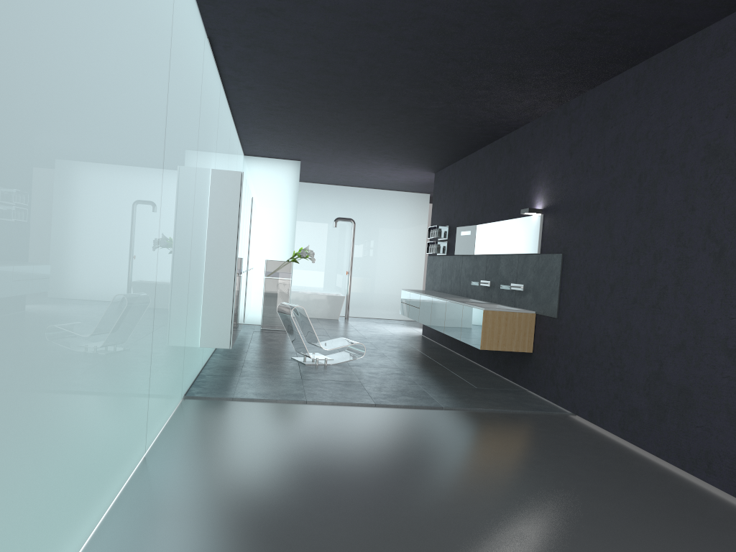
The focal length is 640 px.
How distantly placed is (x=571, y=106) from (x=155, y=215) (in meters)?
5.61

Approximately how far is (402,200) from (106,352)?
1569 cm

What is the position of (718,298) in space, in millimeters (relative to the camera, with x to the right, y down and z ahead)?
(2802, 70, 5096)

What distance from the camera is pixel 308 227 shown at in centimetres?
1830

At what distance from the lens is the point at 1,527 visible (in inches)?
86.1

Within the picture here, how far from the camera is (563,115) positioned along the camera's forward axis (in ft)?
26.8

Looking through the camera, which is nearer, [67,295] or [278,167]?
[67,295]

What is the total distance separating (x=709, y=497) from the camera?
480 centimetres

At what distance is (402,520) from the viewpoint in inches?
154

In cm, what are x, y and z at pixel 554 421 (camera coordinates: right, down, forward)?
(205, 144, 699)

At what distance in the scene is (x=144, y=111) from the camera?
12.9ft

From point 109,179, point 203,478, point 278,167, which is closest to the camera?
point 109,179

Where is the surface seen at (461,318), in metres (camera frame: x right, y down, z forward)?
(1.38, 0.43, 9.45)

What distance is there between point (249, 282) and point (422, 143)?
13.5 feet

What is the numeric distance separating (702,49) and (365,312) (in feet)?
45.1

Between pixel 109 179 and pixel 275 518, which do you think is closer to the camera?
pixel 109 179

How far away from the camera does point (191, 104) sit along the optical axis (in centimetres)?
588

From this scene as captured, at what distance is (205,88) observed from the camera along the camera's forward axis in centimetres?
683

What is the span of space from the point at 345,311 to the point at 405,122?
8668 mm

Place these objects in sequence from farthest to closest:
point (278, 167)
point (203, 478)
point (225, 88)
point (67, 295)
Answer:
point (278, 167)
point (225, 88)
point (203, 478)
point (67, 295)

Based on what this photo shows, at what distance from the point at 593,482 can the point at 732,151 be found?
2.84 m

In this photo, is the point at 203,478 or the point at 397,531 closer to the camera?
the point at 397,531

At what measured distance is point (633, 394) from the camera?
6178mm
